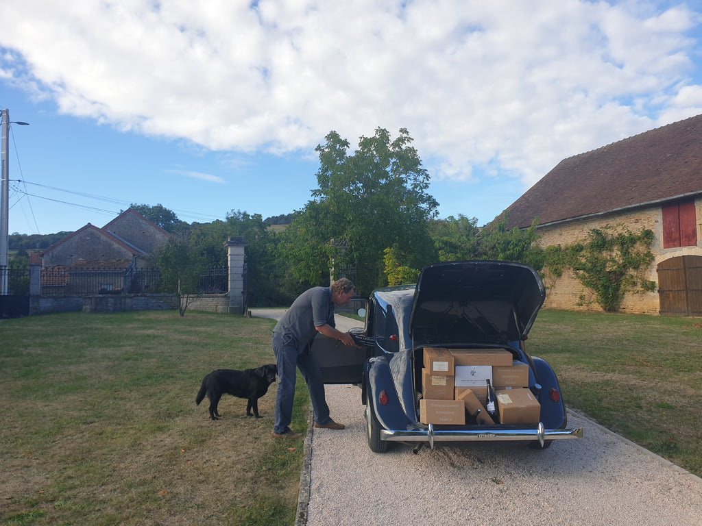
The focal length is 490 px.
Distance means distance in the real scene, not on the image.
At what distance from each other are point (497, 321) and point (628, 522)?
214 cm

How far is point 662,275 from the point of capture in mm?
18500

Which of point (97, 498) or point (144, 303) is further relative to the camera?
point (144, 303)

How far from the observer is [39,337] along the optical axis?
12.2m

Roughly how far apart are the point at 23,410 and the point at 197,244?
24573mm

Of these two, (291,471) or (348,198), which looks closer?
(291,471)

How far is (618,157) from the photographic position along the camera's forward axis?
77.6ft

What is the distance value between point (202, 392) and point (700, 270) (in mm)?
18496

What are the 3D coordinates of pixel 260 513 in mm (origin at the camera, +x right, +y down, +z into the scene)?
(-592, 1645, 3186)

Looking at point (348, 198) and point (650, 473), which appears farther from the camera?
point (348, 198)

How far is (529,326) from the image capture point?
473 centimetres

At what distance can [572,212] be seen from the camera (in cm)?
2205

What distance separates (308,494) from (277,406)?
57.1 inches

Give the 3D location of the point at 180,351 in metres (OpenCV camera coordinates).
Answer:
(-3.54, 1.85, 10.09)

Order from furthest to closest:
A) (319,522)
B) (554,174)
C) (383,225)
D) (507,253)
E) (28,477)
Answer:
1. (554,174)
2. (507,253)
3. (383,225)
4. (28,477)
5. (319,522)

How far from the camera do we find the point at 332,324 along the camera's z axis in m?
5.13

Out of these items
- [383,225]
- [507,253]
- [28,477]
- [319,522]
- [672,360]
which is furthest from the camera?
[507,253]

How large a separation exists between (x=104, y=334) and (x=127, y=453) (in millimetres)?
9873

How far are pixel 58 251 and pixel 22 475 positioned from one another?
37.3 m

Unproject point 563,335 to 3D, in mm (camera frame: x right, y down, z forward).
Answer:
(5578, 1895, 12719)

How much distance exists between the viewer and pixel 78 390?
262 inches

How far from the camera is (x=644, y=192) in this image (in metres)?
19.2

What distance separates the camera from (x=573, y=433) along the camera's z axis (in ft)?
12.4
